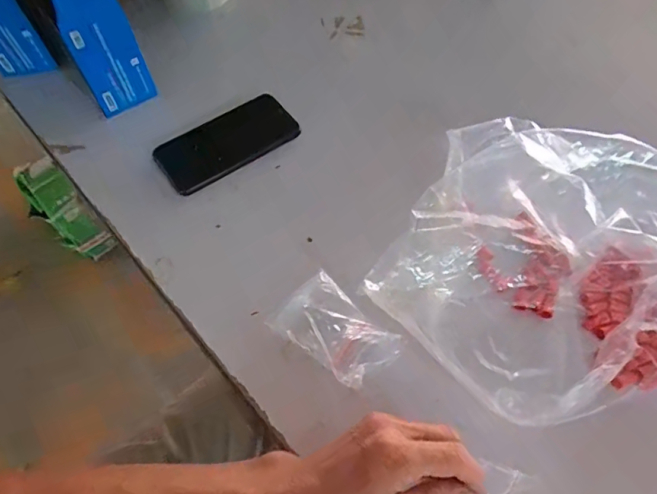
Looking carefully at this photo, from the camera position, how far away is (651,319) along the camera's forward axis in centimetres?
38.9

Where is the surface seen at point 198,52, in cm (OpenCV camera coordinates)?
(-27.1, -40.5, 97.5)

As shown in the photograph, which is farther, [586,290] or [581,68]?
[581,68]

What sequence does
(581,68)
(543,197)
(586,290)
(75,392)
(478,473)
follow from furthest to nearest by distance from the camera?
(75,392) → (581,68) → (543,197) → (586,290) → (478,473)

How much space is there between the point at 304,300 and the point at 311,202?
166mm

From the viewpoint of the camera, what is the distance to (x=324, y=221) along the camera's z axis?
23.41 inches

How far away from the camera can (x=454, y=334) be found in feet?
1.40

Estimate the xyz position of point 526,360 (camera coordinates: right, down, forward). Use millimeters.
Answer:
(179, 102, 423)

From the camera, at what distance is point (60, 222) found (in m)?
1.25

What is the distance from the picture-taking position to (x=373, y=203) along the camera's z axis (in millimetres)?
619

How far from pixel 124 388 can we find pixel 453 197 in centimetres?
108.0

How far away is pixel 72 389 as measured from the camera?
4.419 feet

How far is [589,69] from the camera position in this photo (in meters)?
0.71

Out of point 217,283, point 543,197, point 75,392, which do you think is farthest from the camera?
point 75,392

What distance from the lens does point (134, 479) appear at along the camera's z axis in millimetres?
330

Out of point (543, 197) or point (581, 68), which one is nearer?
point (543, 197)

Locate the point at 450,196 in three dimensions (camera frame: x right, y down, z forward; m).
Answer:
(0.123, -0.051, 0.470)

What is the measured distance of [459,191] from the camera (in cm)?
46.8

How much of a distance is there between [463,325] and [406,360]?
68 millimetres

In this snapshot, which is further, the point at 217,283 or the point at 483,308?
the point at 217,283

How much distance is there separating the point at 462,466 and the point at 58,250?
150.5cm

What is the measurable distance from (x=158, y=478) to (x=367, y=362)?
0.18 m

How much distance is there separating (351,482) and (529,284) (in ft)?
0.82
